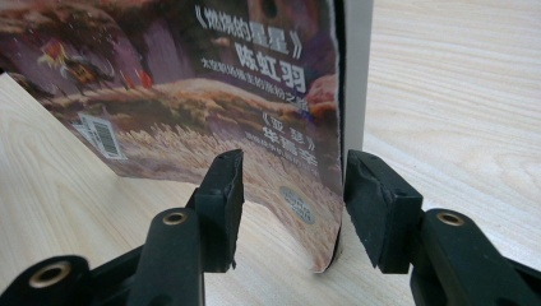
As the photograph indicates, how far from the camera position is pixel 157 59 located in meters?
0.099

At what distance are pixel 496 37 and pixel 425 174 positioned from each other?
0.160 metres

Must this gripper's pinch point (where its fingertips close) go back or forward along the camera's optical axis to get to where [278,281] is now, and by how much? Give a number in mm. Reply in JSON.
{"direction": "forward", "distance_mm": 36}

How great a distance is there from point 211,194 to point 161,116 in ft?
0.286

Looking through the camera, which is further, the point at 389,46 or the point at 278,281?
the point at 389,46

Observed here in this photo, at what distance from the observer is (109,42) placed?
0.101 meters

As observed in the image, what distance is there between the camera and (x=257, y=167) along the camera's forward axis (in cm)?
13.2

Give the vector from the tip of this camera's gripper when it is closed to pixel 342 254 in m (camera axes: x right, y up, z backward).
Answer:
(0.031, -0.049, -0.038)

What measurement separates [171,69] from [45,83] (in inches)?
3.94

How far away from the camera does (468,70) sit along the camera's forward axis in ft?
0.711

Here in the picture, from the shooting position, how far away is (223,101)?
0.327 feet

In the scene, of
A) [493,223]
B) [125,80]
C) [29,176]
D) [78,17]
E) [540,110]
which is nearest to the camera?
[78,17]

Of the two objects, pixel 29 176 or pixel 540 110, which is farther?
pixel 29 176

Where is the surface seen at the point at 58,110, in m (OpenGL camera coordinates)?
(-0.132, 0.026, -0.171)

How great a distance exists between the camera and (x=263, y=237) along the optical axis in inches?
6.51

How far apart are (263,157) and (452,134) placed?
0.466ft

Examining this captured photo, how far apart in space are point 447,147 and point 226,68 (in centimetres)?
15.9

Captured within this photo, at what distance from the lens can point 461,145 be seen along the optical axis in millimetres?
177

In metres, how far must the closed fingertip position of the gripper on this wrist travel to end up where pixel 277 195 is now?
0.037

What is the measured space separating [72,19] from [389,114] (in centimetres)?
19.3

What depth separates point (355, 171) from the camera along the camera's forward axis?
87mm

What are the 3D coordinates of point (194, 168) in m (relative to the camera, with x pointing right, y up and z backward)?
(-0.048, -0.010, -0.178)

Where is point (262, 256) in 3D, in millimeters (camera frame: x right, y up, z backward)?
(-4, -60, -159)

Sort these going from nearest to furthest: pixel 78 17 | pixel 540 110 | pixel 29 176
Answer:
pixel 78 17, pixel 540 110, pixel 29 176

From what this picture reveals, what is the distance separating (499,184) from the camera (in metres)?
0.157

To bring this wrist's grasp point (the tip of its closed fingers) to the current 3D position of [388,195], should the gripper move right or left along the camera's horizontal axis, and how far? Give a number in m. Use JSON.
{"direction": "right", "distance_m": 0.021}
